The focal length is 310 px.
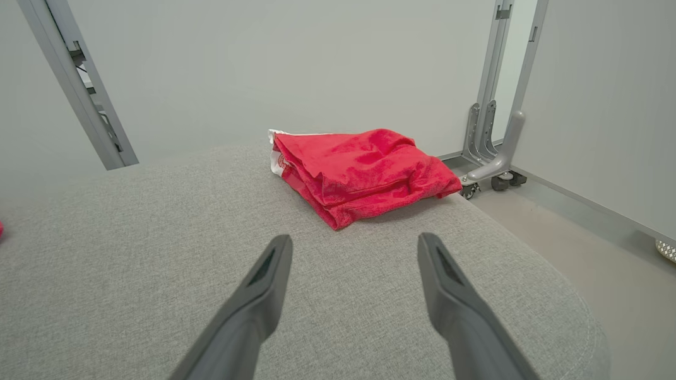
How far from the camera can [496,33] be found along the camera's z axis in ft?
2.89

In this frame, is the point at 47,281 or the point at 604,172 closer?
the point at 47,281

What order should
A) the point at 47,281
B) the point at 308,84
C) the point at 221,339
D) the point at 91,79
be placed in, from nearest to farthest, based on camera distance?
the point at 221,339
the point at 47,281
the point at 91,79
the point at 308,84

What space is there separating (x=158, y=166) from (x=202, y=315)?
283 millimetres

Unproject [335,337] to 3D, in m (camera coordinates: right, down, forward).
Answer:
(-0.002, 0.102, 0.212)

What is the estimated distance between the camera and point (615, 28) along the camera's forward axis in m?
0.65

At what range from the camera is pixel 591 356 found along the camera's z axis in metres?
0.19

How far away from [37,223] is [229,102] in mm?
409

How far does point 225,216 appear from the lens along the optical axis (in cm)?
32.1

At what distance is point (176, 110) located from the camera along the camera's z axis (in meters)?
0.62

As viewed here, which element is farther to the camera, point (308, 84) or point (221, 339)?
point (308, 84)

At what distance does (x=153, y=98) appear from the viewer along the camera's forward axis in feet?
1.95

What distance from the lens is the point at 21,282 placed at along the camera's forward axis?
25.6cm

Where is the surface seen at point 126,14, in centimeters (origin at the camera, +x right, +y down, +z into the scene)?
(-34.9, -28.9, 50.8)

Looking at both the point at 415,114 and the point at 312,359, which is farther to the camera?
the point at 415,114

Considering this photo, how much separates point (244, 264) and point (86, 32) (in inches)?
20.19

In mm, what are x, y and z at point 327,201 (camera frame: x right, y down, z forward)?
(-10, 12, 294)

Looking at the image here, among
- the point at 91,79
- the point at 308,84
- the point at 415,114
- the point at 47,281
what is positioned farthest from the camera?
the point at 415,114

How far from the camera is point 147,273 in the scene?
0.848 feet

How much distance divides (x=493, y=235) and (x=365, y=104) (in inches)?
23.36

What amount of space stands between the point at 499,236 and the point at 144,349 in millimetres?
304

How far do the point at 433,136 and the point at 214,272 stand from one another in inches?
35.01

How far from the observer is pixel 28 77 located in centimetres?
49.4
